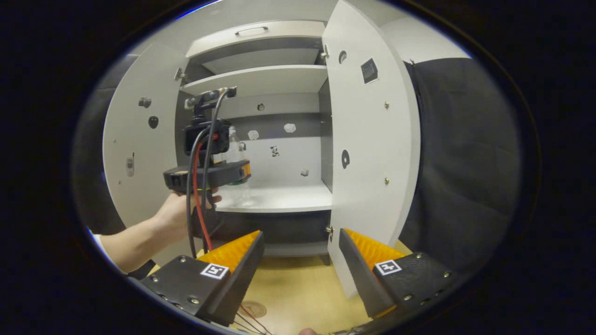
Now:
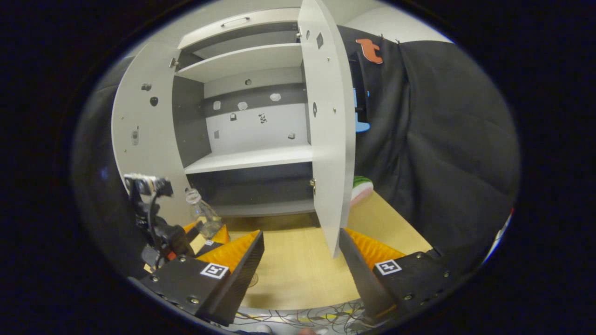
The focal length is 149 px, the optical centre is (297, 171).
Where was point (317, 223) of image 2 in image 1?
[329, 262]
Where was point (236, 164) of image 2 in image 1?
[246, 208]
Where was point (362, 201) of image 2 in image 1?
hidden
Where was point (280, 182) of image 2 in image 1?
[289, 219]
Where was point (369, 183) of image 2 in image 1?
hidden
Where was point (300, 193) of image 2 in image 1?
[312, 234]
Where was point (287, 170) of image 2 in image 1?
hidden
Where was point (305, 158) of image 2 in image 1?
[323, 206]
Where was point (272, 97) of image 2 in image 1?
[286, 127]
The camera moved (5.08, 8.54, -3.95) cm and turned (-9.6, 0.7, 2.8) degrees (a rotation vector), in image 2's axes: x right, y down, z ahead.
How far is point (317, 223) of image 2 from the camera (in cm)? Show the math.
In image 1: (329, 262)
Lens distortion: too large to triangulate
Depth by eye ≈ 61.9 cm
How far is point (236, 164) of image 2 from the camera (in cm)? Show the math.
In image 1: (246, 208)
Lens distortion: too large to triangulate
Depth by eye ≈ 44.7 cm
